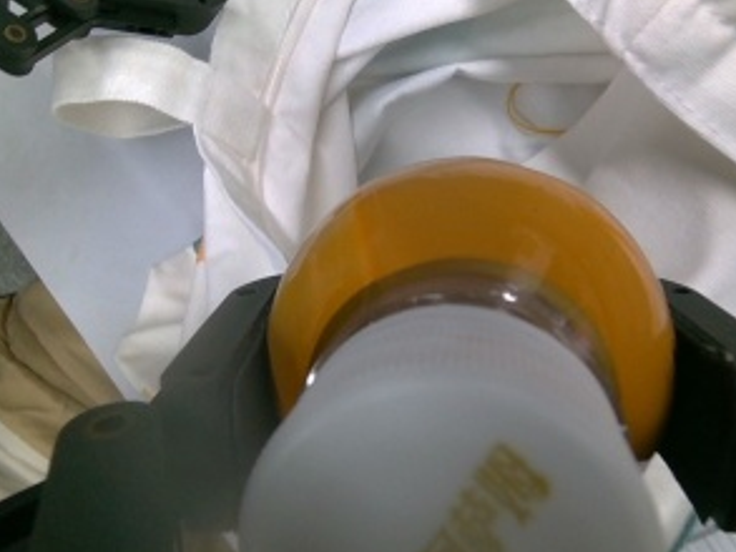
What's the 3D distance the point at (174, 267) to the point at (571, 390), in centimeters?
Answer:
25.4 centimetres
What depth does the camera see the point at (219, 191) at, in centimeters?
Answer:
20.0 centimetres
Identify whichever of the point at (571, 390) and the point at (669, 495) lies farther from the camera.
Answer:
the point at (669, 495)
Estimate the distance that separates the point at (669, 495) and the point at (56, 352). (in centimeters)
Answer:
41.1 centimetres
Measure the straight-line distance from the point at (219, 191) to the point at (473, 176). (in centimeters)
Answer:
14.2 centimetres
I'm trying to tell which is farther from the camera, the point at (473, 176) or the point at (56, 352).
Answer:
the point at (56, 352)
